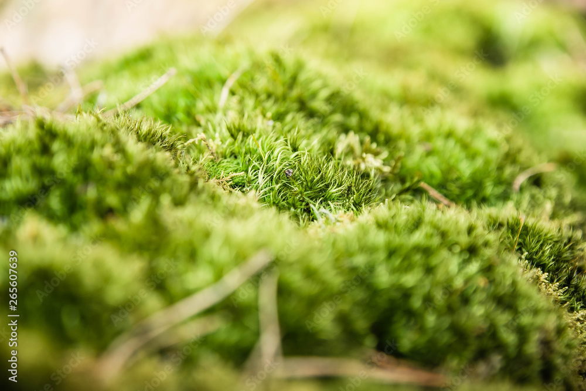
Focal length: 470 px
**Question:** How far off is the thin brown stick at (176,314) from whoever took this picture? Use cm.
**Answer:** 12.5

